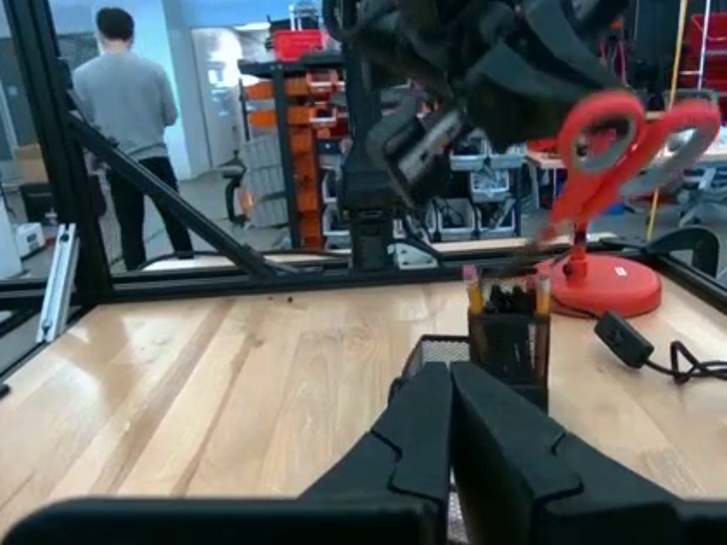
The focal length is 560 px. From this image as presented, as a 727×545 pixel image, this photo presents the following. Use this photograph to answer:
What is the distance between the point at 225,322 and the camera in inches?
25.40

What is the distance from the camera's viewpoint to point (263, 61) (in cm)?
246.3

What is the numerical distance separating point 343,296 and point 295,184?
6.194ft

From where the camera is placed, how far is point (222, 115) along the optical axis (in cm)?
535.7

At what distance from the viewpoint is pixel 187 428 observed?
0.441 m

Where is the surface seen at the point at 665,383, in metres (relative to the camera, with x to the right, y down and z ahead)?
(0.249, 0.092, 0.446)

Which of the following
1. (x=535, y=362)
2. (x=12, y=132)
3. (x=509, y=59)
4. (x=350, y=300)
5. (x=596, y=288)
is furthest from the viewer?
(x=12, y=132)

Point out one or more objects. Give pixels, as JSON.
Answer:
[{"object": "person", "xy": [125, 120]}]

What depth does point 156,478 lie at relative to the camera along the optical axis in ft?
1.265

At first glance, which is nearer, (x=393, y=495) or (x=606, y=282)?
(x=393, y=495)

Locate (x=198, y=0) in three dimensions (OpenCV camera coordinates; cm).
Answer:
(-141.6, -233.3, 493.0)

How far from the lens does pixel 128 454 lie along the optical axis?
41.4cm

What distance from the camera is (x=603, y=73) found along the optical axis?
0.915ft

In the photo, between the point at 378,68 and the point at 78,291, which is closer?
the point at 378,68

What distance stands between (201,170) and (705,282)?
17.241 ft

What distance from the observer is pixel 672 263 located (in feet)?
2.197

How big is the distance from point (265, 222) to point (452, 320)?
230.3cm

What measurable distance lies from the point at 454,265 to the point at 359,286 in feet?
0.412
